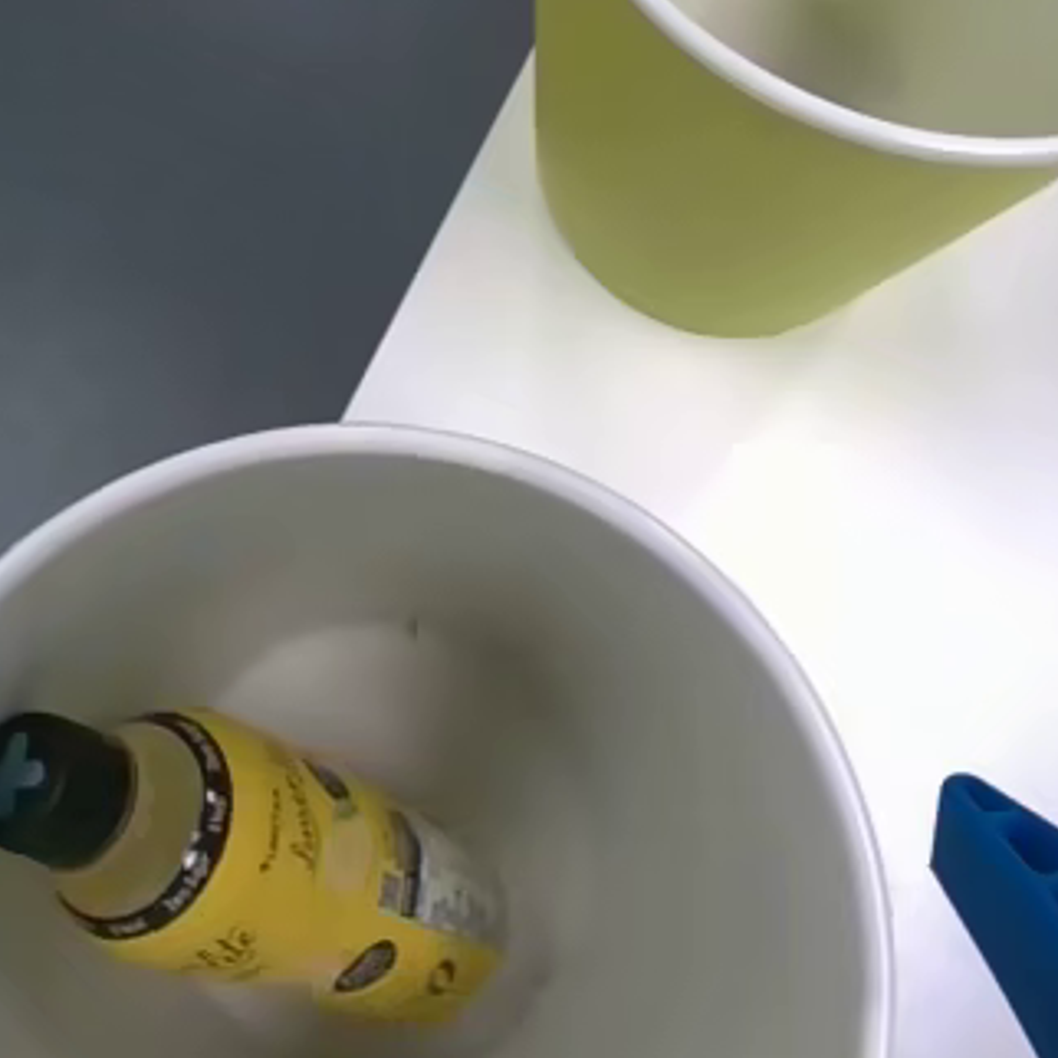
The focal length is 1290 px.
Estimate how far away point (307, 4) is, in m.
1.38
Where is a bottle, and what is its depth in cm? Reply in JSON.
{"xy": [225, 849], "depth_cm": 28.3}
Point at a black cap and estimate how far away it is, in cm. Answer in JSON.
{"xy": [50, 790], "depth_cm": 24.4}
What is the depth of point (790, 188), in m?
0.33
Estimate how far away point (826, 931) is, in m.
0.26
